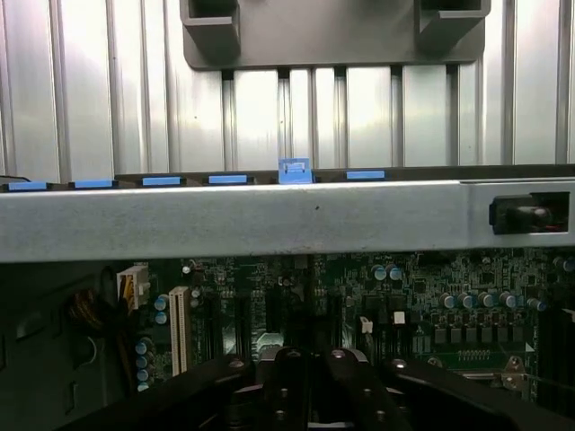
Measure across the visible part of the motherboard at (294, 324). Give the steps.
True size ≈ 27.1 cm
Opposite edges: (137, 324), (538, 324)
Apparent size = 538 - 137 = 401 px
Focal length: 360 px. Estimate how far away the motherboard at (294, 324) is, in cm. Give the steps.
Distance from the camera = focal length × true size / apparent size = 360 × 27.1 / 401 = 24.3 cm
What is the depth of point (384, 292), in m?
0.236
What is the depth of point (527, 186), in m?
0.085
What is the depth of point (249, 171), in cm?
24.6
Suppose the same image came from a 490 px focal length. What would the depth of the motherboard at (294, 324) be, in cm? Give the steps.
Distance from the camera = focal length × true size / apparent size = 490 × 27.1 / 401 = 33.1 cm
